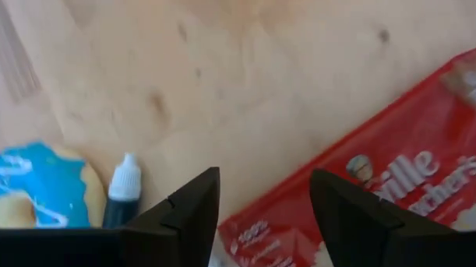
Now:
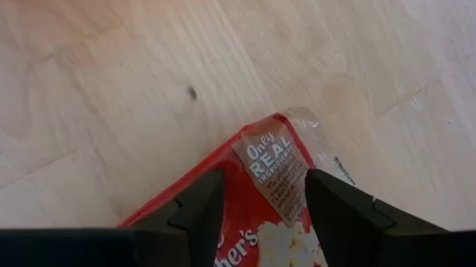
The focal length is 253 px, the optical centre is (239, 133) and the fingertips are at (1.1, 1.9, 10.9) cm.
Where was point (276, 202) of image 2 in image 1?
out of view
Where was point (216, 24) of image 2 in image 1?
out of view
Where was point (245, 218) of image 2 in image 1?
[467, 144]
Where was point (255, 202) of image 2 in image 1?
out of view
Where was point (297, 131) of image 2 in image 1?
out of view
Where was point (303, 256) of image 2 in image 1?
out of view
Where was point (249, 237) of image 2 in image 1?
[473, 165]
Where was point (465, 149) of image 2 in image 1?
out of view
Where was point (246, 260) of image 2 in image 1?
[466, 189]
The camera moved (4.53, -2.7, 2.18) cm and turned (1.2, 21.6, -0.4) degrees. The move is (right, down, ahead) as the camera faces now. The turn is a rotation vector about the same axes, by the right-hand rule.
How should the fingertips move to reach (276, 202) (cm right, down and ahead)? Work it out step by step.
Same point in image 1: out of view, so can't triangulate
Depth by eye ≈ 10.5 cm
Right of the camera = (x - centre x) × depth / focal length = (276 - 239) × 10.5 / 253 = 1.5 cm
Down from the camera = (y - centre y) × depth / focal length = (202 - 133) × 10.5 / 253 = 2.9 cm
From the fingertips = (right, down, depth) - fingertips = (1.5, 2.9, 10.5) - (1.1, 1.9, 10.9) = (0.4, 1.0, -0.4) cm
Between the fingers? yes
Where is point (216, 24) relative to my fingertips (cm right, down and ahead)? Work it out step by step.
Same point in image 1: out of view, so can't triangulate
Depth by eye ≈ 12.7 cm
Right of the camera = (x - centre x) × depth / focal length = (216 - 239) × 12.7 / 253 = -1.2 cm
Down from the camera = (y - centre y) × depth / focal length = (24 - 133) × 12.7 / 253 = -5.5 cm
From the fingertips = (right, down, depth) - fingertips = (-1.2, -5.5, 12.7) - (1.1, 1.9, 10.9) = (-2.3, -7.4, 1.8) cm
Between the fingers? no
